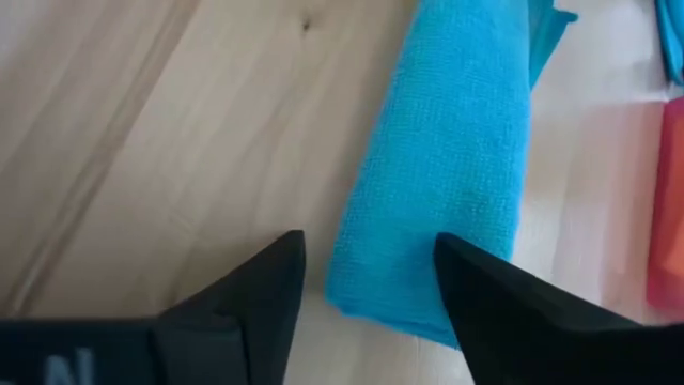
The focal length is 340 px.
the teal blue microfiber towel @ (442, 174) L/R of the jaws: right
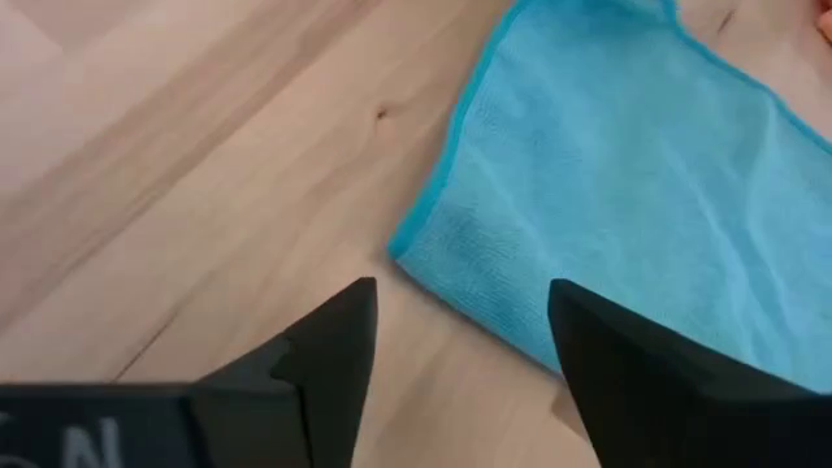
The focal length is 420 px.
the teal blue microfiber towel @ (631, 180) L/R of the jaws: right
